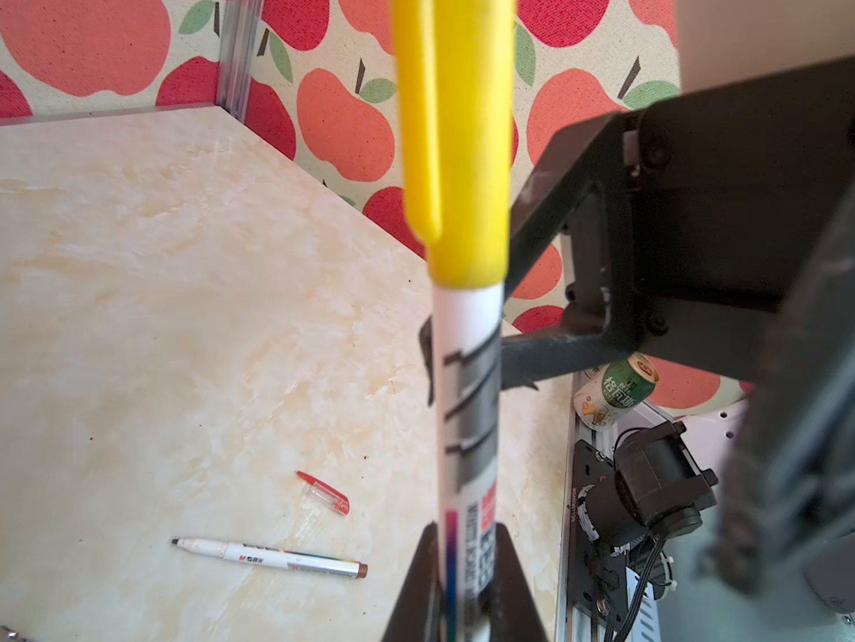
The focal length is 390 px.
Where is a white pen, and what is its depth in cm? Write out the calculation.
Pixel: (223, 550)
Edge pixels: (171, 541), (367, 572)
Apparent size = sqrt((367 - 171)^2 + (572 - 541)^2) = 198 px
True size: about 13.4 cm
Distance = focal length * true size / apparent size = 390 * 13.4 / 198 = 26.4 cm
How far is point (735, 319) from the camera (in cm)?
9.9
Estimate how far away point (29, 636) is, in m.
0.20
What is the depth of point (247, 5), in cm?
58.5
